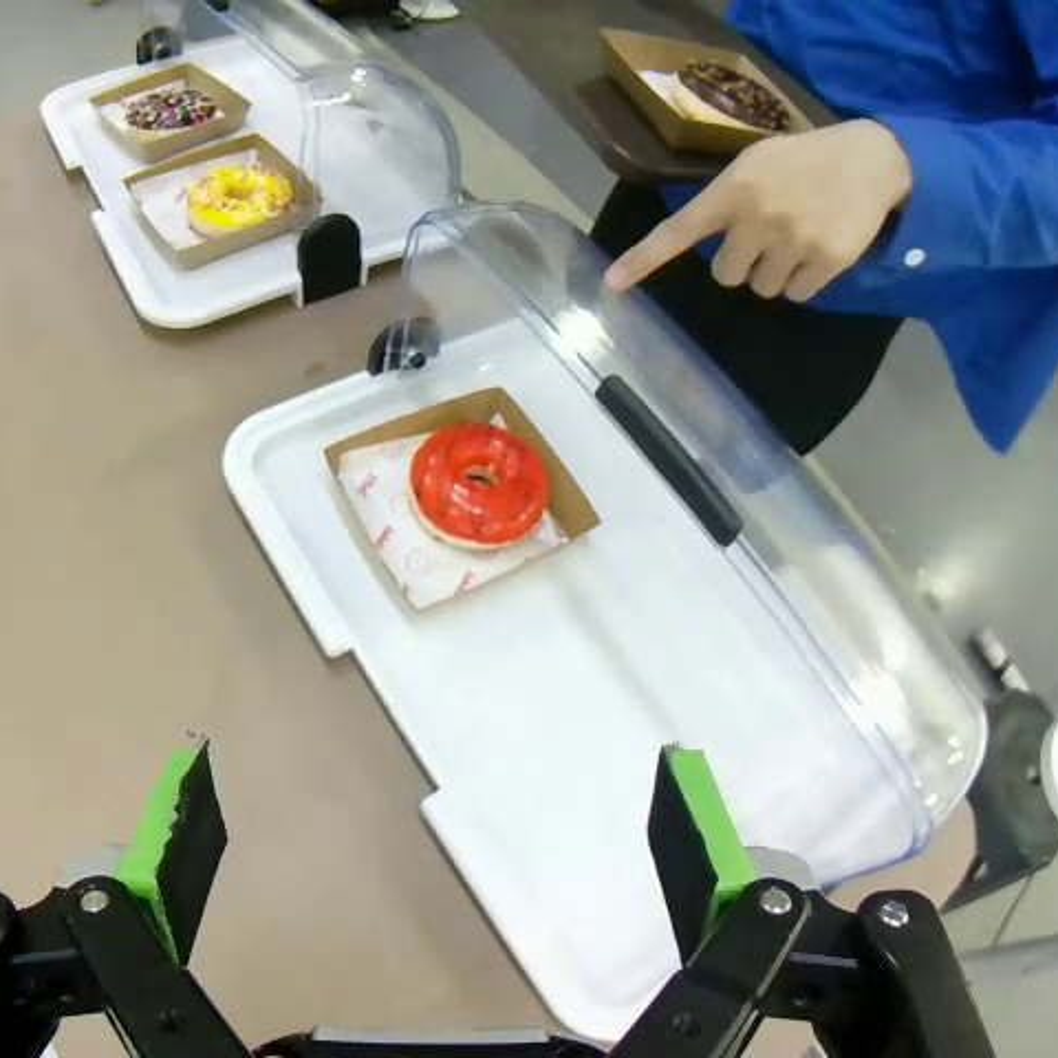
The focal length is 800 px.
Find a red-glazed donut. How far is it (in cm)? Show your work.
Pixel: (479, 483)
Edge pixels: (411, 486), (547, 486)
Size in pixels = 547 - 411 = 136 px
Actual size: about 9.0 cm
Depth = focal length * actual size / size in pixels = 800 * 9.0 / 136 = 52.9 cm
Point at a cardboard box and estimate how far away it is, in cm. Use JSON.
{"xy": [150, 144], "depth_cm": 68.5}
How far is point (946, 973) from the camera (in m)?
0.071
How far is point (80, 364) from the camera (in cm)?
57.7
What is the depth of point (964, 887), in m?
1.082
